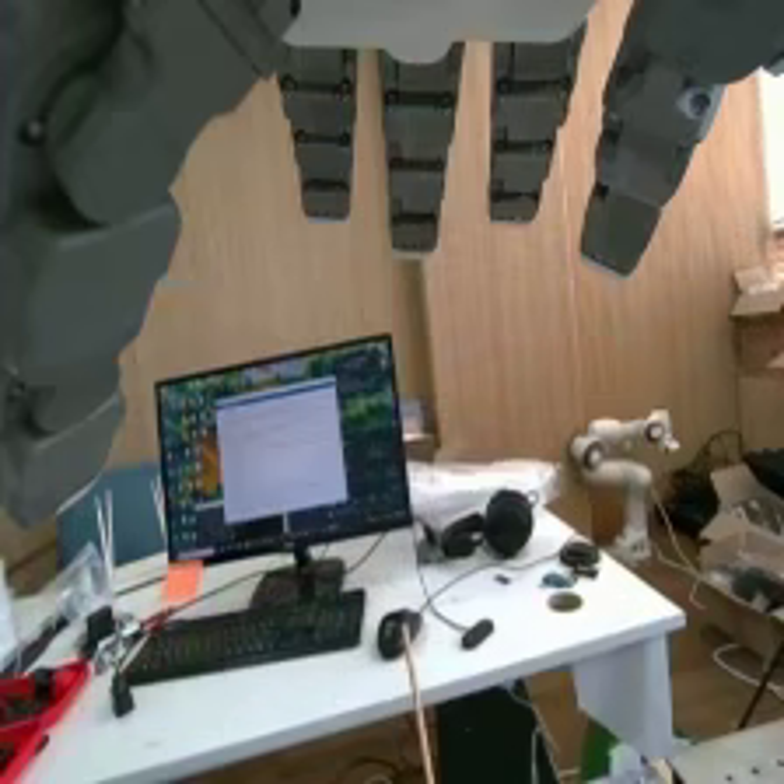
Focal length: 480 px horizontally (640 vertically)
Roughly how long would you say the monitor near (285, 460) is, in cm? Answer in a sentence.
In the real world, the longest dimension of the monitor near (285, 460) is about 53.7 cm.
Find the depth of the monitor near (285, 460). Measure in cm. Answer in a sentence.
In camera coordinates, the monitor near (285, 460) has a depth of 106.0 cm.
